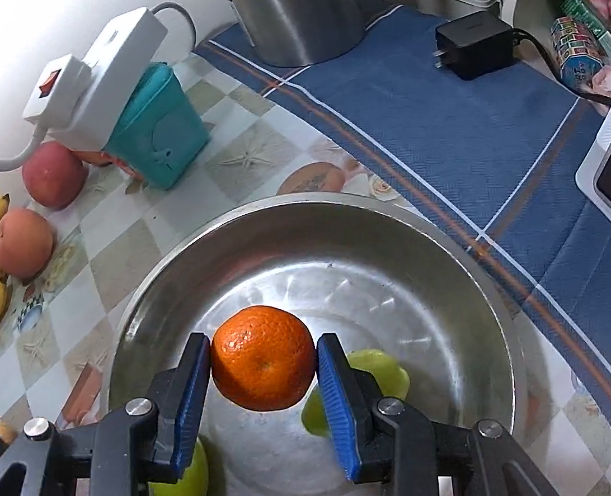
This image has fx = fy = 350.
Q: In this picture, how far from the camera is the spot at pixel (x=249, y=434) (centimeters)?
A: Approximately 17.8 cm.
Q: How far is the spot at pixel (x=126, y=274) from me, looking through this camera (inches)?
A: It's roughly 9.7 in from the lens.
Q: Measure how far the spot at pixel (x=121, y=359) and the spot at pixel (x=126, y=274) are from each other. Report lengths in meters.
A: Roughly 0.084 m.
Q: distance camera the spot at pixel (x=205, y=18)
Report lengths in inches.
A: It's roughly 14.4 in from the lens.
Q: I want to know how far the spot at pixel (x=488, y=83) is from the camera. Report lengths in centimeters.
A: About 24.2 cm from the camera.
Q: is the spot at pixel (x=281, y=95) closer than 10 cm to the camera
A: No.
